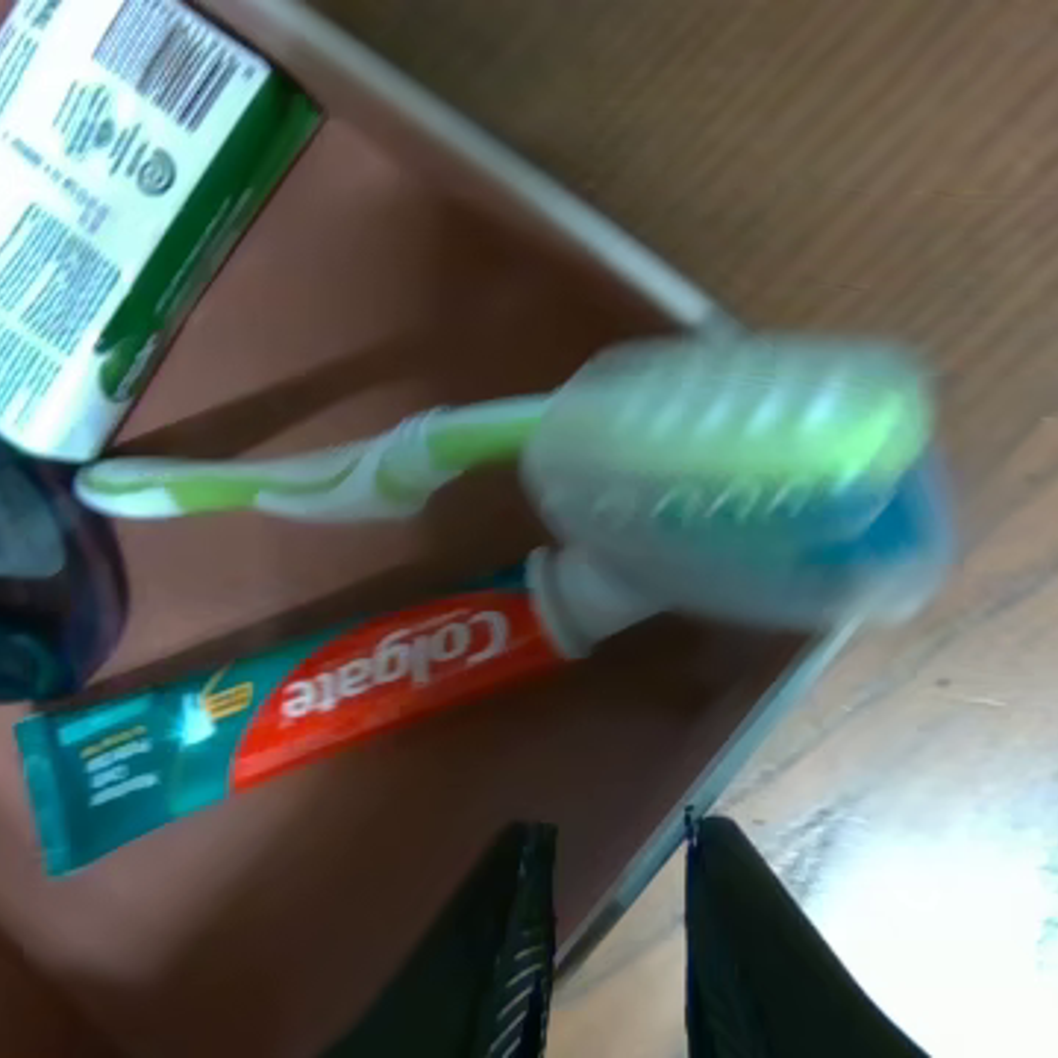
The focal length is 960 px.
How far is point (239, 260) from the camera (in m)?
0.198
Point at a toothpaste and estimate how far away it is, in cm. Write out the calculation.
Position in the image: (139, 759)
Opposite edges: (34, 800), (530, 592)
Span in pixels = √((530 - 34)² + (800 - 592)²) = 538 px
Actual span ≈ 10.8 cm
Distance = focal length × actual span / span in pixels = 960 × 10.8 / 538 = 19.3 cm
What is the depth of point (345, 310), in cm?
19.4
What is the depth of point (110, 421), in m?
0.188
